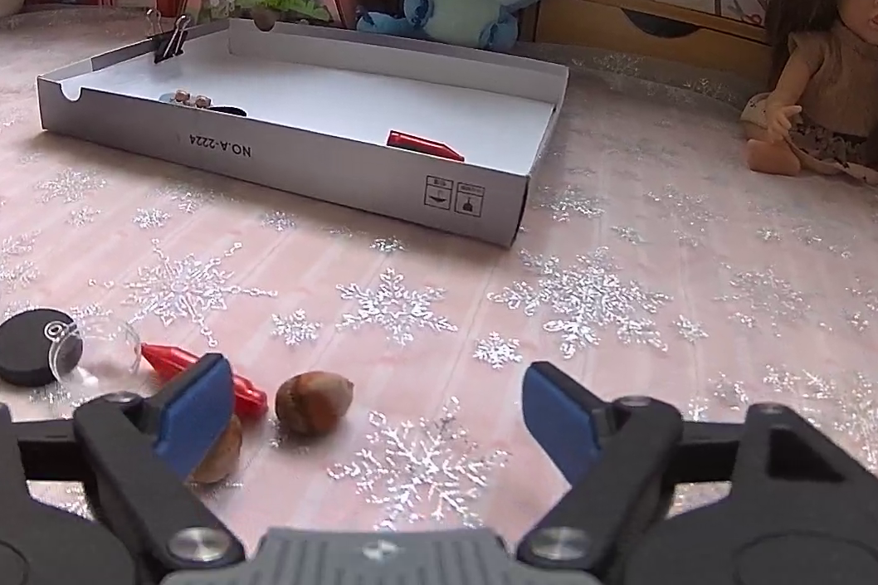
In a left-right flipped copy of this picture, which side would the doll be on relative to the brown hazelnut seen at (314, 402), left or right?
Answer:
left
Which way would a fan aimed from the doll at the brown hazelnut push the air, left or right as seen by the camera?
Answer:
left
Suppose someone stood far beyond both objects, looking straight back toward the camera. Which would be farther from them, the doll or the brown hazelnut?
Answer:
the brown hazelnut
